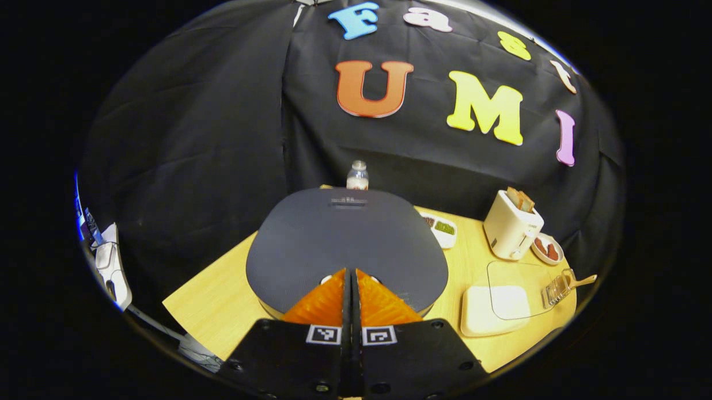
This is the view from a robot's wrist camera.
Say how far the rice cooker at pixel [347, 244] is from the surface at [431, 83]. The distance is about 71.0 centimeters.
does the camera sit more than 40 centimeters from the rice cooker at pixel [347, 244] No
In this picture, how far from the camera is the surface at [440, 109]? About 55.5 centimeters from the camera.
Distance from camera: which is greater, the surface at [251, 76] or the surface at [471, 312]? It would be the surface at [251, 76].
